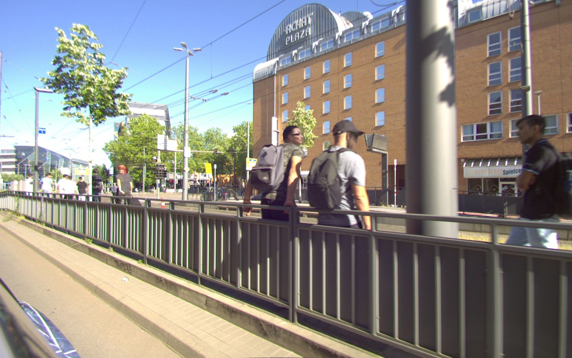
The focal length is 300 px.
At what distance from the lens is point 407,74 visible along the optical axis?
88.6 inches

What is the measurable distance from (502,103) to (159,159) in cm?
7444

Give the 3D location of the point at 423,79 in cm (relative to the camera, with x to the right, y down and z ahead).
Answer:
(99, -66, 207)

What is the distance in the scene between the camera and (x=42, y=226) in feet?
29.2

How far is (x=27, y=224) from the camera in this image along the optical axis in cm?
965

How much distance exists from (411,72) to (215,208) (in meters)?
17.7

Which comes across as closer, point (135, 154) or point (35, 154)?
point (35, 154)

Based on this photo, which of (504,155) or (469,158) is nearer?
(504,155)

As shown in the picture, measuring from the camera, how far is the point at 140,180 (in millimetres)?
79658

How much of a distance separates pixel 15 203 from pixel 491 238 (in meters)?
17.1

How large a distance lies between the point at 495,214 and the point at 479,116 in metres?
33.2

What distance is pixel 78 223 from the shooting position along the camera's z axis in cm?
657

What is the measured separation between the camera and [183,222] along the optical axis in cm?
1219

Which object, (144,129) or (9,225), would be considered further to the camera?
(144,129)

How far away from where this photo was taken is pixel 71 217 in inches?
271

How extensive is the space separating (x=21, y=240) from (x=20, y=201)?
15.8 feet

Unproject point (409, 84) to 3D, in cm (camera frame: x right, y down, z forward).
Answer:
(96, -68, 223)

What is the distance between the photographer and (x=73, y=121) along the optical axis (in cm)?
790

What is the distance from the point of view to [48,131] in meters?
10.9

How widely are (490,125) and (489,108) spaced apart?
5.30 feet

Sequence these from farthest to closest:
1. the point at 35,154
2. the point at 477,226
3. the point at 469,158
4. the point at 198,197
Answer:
the point at 469,158, the point at 198,197, the point at 35,154, the point at 477,226

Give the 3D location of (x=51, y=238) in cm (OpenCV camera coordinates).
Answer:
(-585, 150, 757)

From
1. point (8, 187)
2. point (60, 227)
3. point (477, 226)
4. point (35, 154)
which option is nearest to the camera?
point (60, 227)
